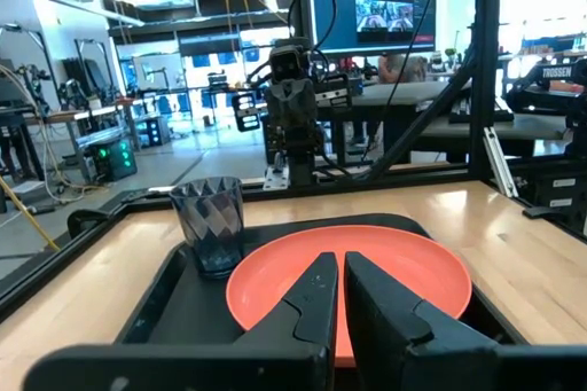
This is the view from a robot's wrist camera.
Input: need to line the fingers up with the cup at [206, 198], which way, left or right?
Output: Left, judging by the image.
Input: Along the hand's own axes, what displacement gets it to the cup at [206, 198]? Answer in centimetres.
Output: Shift 13.4 cm left, 8.6 cm down and 33.3 cm forward.
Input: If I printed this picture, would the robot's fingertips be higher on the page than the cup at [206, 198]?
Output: No.
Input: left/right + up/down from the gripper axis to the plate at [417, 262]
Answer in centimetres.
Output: Go 11.8 cm right and 15.1 cm down.
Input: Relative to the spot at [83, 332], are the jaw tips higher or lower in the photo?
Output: In the photo, the jaw tips appear higher than the spot at [83, 332].
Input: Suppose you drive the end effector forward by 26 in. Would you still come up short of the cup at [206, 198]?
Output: No.
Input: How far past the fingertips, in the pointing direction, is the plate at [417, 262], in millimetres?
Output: Something like 294 mm.
